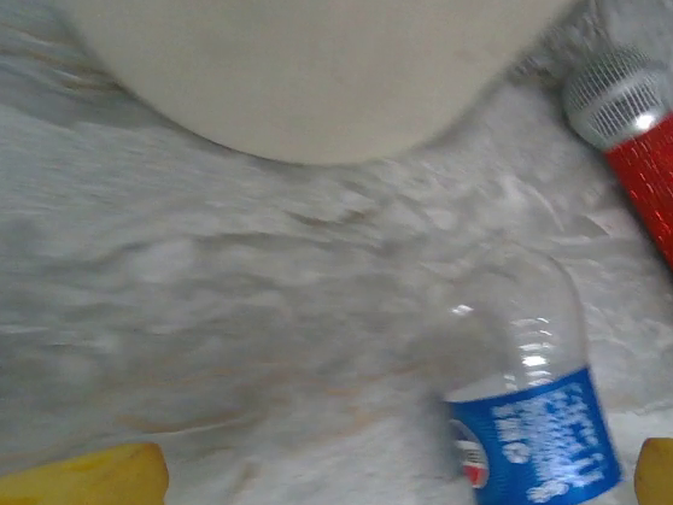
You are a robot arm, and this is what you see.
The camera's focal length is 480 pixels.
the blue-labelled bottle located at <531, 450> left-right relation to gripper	right
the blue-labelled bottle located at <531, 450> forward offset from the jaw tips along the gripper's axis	2.0 inches
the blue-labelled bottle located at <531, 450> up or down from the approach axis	down
